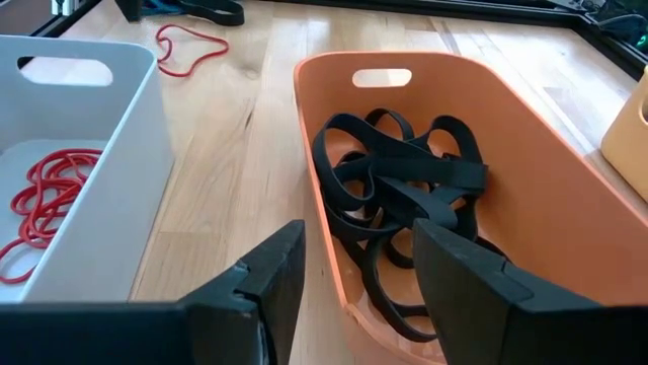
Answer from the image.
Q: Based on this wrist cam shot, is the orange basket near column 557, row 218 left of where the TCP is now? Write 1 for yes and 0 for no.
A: 0
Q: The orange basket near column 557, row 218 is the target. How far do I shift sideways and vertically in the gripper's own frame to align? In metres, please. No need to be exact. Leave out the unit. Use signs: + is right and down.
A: 0.13, 0.03
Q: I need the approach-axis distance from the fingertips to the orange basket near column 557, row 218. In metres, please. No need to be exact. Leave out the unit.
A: 0.08
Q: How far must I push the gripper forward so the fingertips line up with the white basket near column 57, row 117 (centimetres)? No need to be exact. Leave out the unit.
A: 15
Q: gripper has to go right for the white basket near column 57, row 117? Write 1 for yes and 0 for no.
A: 0
